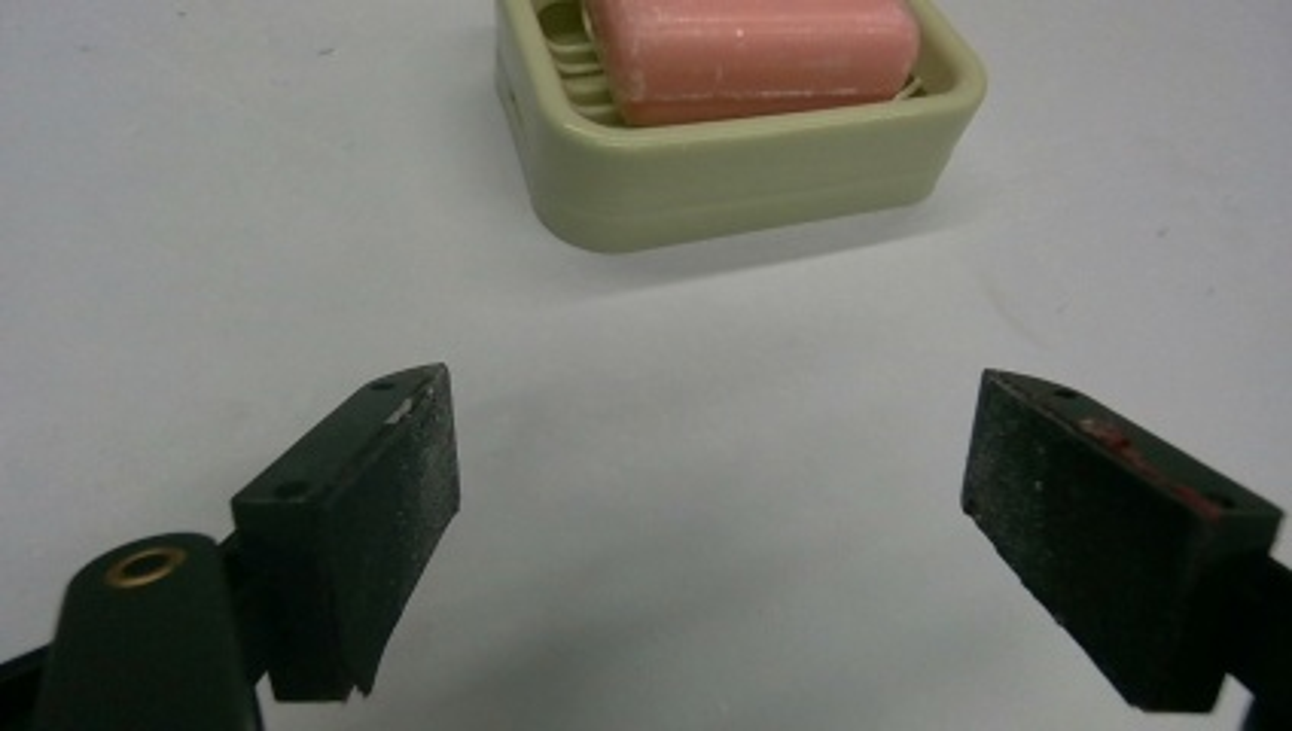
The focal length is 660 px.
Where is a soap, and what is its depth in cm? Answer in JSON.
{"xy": [754, 50], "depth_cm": 15.4}
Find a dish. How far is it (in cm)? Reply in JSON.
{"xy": [748, 172], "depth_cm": 16.1}
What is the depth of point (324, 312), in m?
0.152
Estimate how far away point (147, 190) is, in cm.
16.2
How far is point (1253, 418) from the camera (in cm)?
17.1
